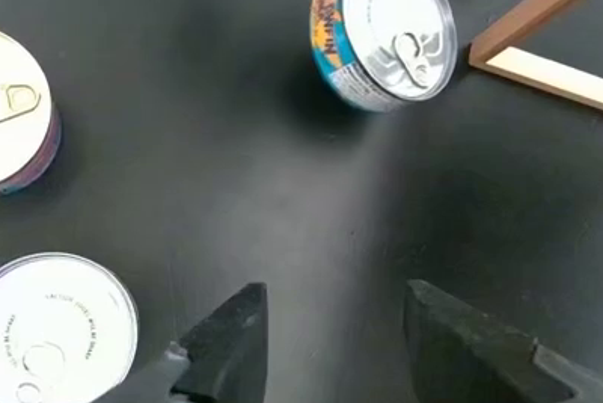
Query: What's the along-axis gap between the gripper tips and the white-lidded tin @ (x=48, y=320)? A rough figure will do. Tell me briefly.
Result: The white-lidded tin @ (x=48, y=320) is 0.12 metres ahead.
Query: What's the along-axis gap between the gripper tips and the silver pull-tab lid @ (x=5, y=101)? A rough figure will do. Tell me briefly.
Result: The silver pull-tab lid @ (x=5, y=101) is 0.15 metres ahead.
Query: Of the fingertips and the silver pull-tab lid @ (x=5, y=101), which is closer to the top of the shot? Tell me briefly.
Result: The silver pull-tab lid @ (x=5, y=101) is closer to the top edge than the fingertips.
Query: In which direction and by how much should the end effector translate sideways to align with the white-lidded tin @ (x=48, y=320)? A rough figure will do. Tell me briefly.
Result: Close to 0.13 metres to the left.
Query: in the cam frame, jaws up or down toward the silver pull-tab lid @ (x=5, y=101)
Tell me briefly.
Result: It has to go up to point at the silver pull-tab lid @ (x=5, y=101).
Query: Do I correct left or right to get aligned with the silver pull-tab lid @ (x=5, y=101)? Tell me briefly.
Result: My answer: left.
